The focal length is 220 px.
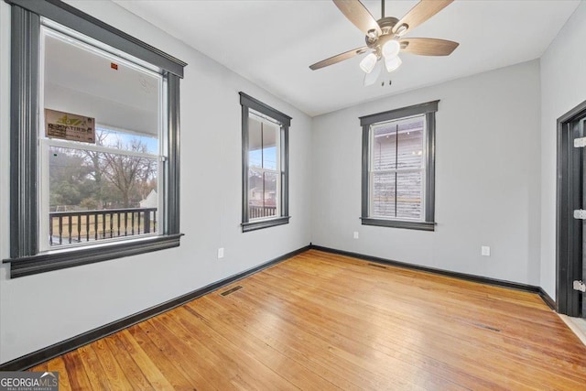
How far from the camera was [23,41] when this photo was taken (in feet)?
4.89

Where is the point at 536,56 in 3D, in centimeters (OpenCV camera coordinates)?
(281, -161, 257)

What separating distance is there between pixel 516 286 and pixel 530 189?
119 centimetres

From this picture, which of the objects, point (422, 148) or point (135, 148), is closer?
point (135, 148)

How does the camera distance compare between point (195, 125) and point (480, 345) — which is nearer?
point (480, 345)

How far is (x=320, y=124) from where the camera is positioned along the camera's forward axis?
457cm

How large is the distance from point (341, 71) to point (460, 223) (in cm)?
264

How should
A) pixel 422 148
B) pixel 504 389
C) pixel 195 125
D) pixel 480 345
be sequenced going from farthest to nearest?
pixel 422 148
pixel 195 125
pixel 480 345
pixel 504 389

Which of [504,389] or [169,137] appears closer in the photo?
[504,389]

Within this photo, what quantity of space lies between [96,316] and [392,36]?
3245 mm

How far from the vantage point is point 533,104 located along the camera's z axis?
2.65 metres

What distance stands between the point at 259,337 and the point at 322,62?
8.18 ft

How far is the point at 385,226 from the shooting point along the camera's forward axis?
147 inches

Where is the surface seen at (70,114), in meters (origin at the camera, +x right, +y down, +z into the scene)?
(-1.80, -0.65, 1.79)

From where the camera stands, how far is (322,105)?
161 inches

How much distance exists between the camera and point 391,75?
3.02 m

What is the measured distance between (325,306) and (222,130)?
2.41m

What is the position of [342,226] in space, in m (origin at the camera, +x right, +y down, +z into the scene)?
(0.95, 0.59, 4.23)

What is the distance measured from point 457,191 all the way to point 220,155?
3261 millimetres

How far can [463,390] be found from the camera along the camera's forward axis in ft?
4.44

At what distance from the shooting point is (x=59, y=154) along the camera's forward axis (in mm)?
1741

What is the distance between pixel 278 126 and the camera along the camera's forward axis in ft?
13.0

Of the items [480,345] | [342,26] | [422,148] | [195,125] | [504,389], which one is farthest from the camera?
[422,148]
